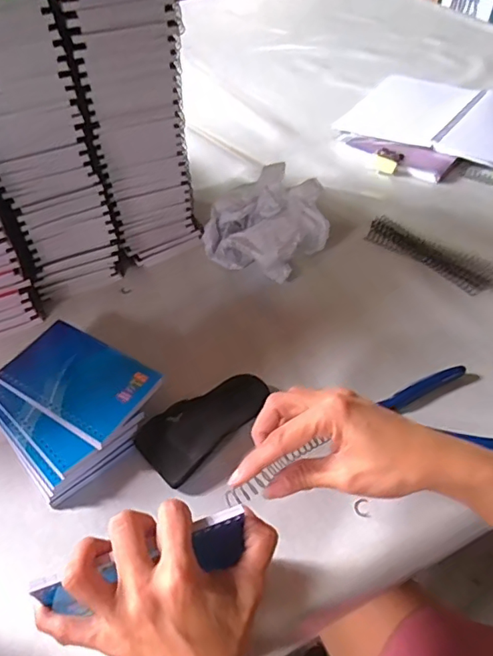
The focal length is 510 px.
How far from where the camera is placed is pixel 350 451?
30.9 cm

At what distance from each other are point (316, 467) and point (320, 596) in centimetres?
10.0

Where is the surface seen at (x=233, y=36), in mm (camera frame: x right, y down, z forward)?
(-26, -583, 1033)

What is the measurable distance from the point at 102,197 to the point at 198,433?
10.00 inches

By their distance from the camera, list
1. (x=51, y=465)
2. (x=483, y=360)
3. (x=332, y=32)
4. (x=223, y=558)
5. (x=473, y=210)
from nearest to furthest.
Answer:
(x=223, y=558) < (x=51, y=465) < (x=483, y=360) < (x=473, y=210) < (x=332, y=32)

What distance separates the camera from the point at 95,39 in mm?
417

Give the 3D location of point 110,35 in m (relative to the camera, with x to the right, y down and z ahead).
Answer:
(-0.112, -0.239, 0.420)

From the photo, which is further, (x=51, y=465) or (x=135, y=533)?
(x=51, y=465)

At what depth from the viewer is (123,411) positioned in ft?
1.362

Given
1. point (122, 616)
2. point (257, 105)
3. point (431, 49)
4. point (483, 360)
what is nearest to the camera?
point (122, 616)

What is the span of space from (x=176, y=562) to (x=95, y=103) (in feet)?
1.275

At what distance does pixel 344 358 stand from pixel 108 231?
275 mm

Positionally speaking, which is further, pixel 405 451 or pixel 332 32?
pixel 332 32

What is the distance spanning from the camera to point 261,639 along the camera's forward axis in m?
0.333

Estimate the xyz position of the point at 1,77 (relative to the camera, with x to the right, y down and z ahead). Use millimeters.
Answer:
(-193, -197, 400)

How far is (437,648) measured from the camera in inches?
17.17

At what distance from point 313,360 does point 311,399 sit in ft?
0.456

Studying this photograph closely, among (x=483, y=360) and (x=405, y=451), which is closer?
(x=405, y=451)

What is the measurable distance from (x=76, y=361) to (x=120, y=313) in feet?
0.321

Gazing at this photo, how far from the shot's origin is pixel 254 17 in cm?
112.0

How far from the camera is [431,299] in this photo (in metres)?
0.546

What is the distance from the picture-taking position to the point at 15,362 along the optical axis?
0.452 meters

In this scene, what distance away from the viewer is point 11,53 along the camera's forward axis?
39.2 cm
